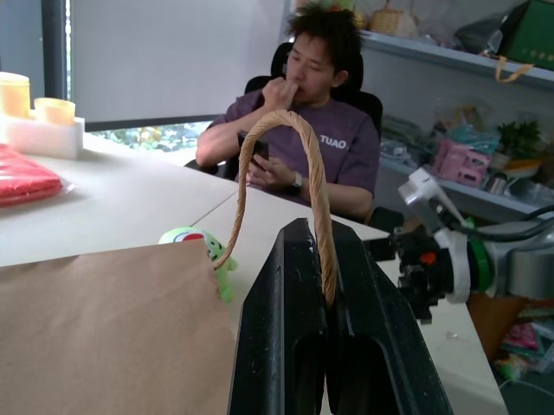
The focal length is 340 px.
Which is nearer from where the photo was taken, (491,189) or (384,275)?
(384,275)

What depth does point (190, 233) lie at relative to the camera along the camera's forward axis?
1.072 ft

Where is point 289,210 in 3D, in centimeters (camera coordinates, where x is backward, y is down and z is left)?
(-64.6, 0.5, -2.3)

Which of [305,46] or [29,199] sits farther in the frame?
[305,46]

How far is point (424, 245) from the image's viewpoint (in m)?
0.290

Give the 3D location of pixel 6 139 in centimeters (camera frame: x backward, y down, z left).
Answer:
(-54.9, -11.3, 44.7)

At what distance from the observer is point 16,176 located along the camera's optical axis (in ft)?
1.456

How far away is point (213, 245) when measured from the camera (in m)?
0.315

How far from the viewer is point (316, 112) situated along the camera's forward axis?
1.027m

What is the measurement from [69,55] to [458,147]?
1376mm

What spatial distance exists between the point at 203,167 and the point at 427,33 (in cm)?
106.1

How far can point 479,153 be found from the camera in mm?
1355

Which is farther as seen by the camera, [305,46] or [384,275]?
[305,46]

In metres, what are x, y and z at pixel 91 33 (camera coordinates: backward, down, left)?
(-0.898, -0.471, 0.501)

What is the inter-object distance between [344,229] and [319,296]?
22 mm

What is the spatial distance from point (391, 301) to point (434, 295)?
0.254m

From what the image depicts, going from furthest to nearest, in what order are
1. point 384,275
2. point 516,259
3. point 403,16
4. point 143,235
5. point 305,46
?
point 403,16
point 305,46
point 143,235
point 516,259
point 384,275

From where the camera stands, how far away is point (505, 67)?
3.807 ft

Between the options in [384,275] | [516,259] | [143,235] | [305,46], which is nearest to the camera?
[384,275]

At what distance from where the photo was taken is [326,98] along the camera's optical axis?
104.9cm

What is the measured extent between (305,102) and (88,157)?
62.6 cm

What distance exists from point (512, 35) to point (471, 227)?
1.244 meters

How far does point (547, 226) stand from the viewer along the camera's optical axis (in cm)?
26.4
